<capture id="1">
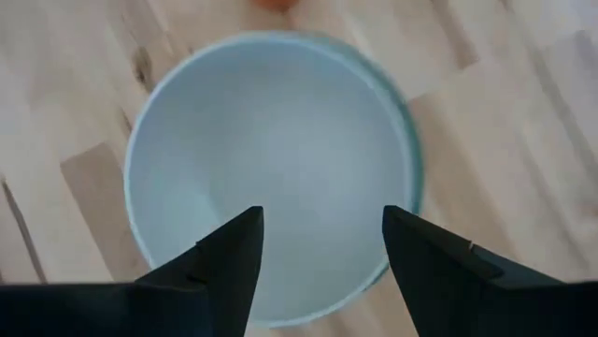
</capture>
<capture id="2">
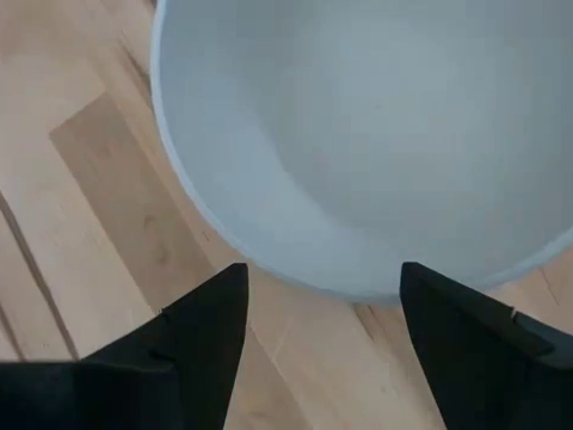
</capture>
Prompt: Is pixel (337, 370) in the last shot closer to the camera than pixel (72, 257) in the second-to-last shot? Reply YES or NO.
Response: YES.

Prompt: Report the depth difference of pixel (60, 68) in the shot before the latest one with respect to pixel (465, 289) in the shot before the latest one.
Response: 0.186 m.

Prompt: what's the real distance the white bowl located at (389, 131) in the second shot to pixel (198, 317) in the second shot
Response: 0.155 m.

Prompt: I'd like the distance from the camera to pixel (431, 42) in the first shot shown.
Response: 0.250 m.

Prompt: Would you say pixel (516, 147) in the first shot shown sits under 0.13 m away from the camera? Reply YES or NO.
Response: NO.

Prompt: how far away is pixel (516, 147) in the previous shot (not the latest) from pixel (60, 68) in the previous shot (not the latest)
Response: 0.383 m.

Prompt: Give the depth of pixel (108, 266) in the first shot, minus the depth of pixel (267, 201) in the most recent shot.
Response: 0.081 m.

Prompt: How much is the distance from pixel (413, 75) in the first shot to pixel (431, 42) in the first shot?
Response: 0.032 m.

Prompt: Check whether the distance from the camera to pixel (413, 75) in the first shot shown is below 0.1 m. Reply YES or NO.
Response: NO.

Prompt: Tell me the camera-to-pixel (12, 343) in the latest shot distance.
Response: 0.231 m.

